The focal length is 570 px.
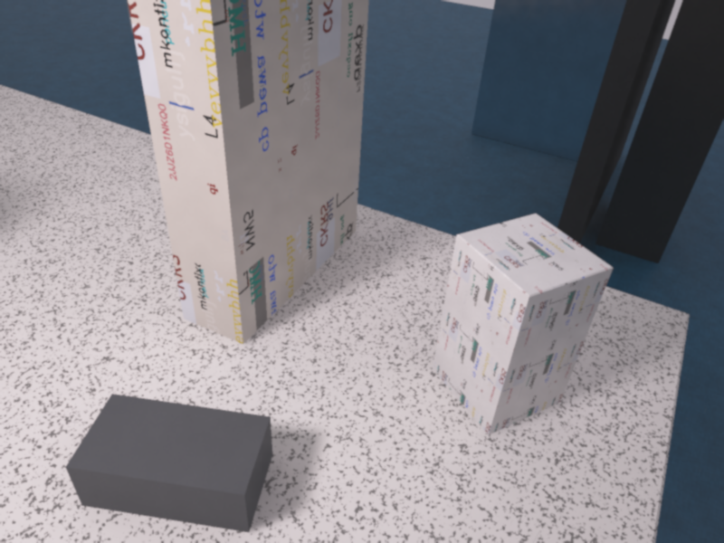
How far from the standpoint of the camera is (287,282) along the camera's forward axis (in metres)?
0.500

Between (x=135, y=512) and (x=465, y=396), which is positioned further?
(x=465, y=396)

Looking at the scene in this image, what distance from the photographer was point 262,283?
462mm

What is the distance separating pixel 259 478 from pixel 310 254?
0.226 metres

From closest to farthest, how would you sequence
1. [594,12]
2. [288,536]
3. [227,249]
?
[288,536] → [227,249] → [594,12]

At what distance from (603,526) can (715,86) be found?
1436mm

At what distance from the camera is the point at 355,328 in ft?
1.601

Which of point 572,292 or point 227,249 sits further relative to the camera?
point 227,249

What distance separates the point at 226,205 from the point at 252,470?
0.563ft

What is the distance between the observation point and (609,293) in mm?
546

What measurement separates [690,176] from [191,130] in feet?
5.140

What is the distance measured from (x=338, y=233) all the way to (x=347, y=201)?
33 millimetres

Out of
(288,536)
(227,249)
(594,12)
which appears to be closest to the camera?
(288,536)

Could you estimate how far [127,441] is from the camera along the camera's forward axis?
340 millimetres

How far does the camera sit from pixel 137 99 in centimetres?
255.2

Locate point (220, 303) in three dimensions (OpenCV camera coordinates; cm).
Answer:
(-11.1, 2.5, 44.9)

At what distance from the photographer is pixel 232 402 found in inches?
16.42

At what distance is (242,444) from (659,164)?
157.9 cm

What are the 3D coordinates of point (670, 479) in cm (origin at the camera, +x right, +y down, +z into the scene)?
(60.5, 40.8, 112.6)

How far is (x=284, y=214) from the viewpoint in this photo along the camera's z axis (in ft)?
1.502

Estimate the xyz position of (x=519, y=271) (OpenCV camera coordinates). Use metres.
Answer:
(0.096, 0.000, 0.348)

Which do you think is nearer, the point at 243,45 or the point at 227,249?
the point at 243,45

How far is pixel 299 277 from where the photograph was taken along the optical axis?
1.701ft
